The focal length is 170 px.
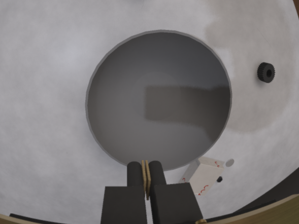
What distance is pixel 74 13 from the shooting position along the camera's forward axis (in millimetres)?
206

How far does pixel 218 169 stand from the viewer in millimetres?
309

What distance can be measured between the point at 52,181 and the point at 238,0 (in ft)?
1.642

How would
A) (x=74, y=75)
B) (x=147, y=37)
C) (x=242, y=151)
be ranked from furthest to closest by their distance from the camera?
1. (x=242, y=151)
2. (x=74, y=75)
3. (x=147, y=37)

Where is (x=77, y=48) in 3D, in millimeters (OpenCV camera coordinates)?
(-101, -93, 226)

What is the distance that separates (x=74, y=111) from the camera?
0.855ft

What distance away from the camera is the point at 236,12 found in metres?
0.233

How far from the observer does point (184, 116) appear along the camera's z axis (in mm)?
278

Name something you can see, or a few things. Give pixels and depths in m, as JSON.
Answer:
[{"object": "gear", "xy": [263, 72], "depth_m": 0.260}, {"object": "nut", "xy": [219, 179], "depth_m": 0.360}, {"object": "box", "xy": [202, 175], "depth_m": 0.309}, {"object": "bowl", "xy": [158, 99], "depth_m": 0.267}, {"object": "coin", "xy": [229, 162], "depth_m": 0.343}]

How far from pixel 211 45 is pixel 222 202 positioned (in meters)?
0.390

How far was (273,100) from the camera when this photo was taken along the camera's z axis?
0.995 feet

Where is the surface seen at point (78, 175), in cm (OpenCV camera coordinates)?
(-13.9, 12.8, 31.0)

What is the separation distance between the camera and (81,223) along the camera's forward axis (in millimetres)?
376

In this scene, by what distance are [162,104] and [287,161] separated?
434 millimetres

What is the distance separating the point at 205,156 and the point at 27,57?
365 millimetres

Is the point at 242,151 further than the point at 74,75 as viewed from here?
Yes

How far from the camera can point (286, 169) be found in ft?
1.324
